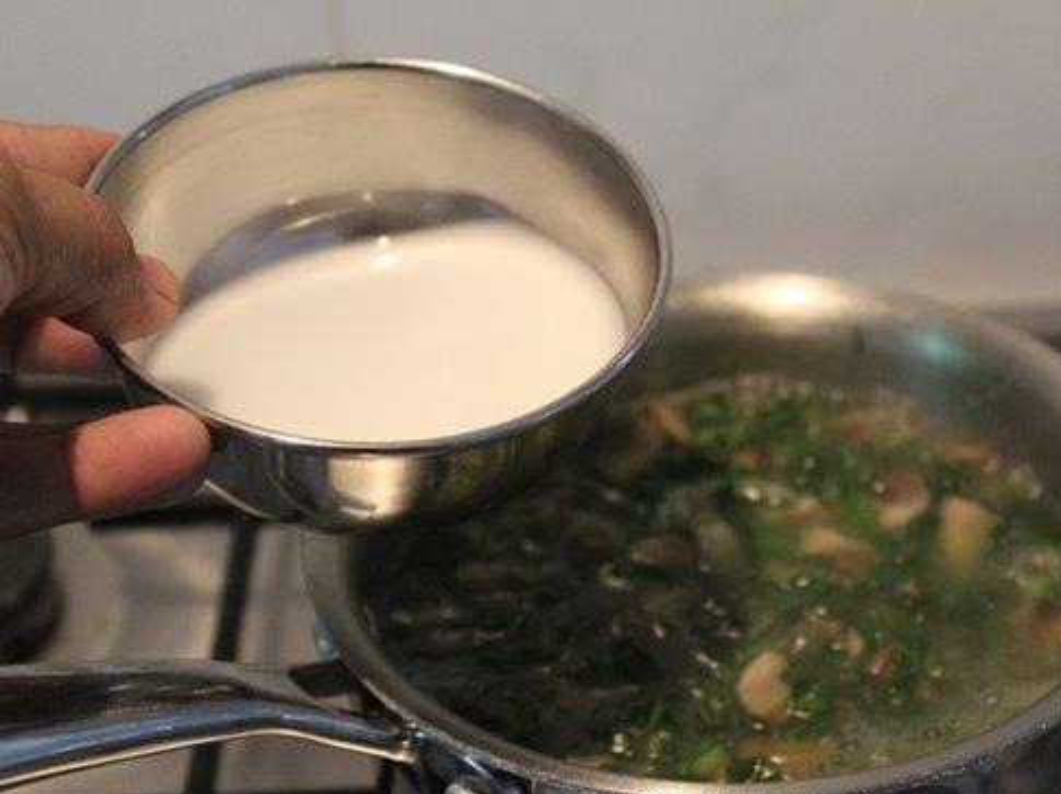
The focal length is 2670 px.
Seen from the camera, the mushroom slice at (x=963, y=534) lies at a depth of 21.8 in.
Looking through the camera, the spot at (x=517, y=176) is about 20.5 in away.
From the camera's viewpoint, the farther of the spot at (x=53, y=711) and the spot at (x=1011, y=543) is the spot at (x=1011, y=543).
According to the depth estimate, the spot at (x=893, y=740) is 19.9 in from the camera.
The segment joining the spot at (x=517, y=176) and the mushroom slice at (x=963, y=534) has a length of 4.7 in.
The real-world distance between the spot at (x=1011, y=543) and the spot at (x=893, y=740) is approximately 2.6 in.
